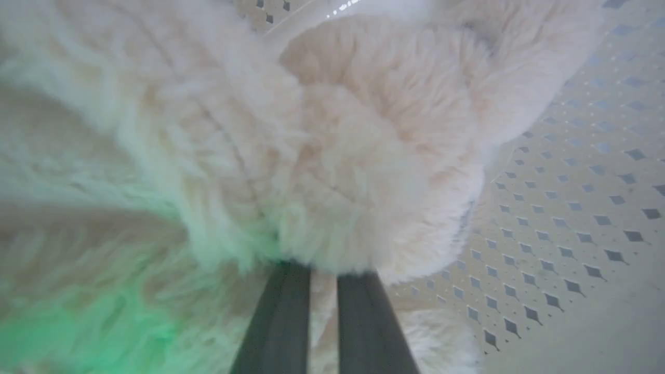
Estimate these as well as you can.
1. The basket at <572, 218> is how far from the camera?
14.2 cm
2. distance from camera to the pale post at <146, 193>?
not in frame
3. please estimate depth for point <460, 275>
17.0 cm
